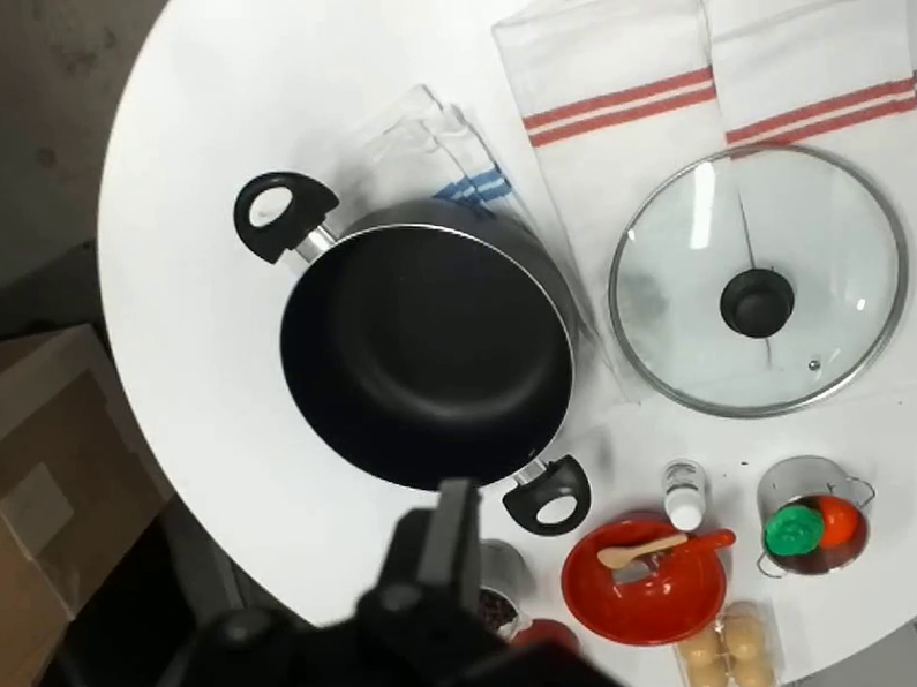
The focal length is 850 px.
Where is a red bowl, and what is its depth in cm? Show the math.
Pixel: (646, 595)
Opposite edges: (561, 581), (724, 581)
Size in pixels = 724 - 561 = 163 px
Actual size ~ 16.4 cm
Depth = focal length * actual size / size in pixels = 850 * 16.4 / 163 = 85.5 cm
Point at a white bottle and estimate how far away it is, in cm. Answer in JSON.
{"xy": [686, 496], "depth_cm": 78.3}
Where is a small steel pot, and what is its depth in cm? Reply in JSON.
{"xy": [807, 480], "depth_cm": 79.3}
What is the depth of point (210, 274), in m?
0.772
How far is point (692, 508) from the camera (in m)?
0.775
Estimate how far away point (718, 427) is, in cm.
80.7
